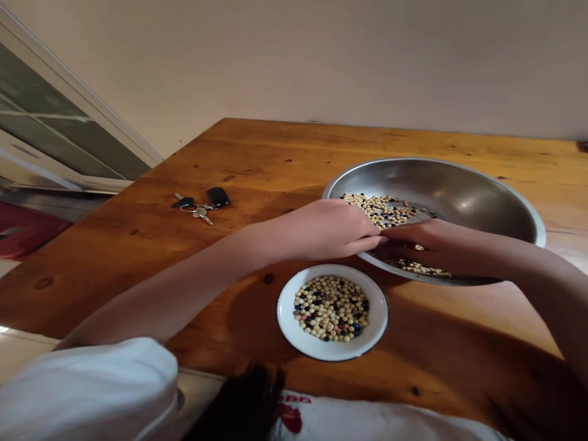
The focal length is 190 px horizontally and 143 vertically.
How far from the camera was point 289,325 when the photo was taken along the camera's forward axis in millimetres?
194

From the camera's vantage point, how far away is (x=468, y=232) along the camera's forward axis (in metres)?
0.145

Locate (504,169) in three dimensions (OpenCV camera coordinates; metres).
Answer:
(0.443, -0.144, 0.341)

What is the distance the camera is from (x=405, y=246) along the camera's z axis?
179mm

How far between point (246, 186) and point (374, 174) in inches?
9.43

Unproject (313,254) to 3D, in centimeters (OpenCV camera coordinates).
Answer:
(1.7, 3.8, 16.2)

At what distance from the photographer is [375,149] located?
0.436 meters

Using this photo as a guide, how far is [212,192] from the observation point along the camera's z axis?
1.234 feet

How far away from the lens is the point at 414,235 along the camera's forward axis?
0.547 ft

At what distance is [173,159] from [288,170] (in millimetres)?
265

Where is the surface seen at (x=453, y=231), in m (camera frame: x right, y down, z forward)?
(0.140, 0.013, 0.148)

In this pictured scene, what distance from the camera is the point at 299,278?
21.9 cm

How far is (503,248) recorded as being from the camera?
0.120 m

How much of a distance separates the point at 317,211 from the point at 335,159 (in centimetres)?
30.9

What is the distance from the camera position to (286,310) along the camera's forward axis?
204 millimetres

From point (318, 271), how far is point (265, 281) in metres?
0.082
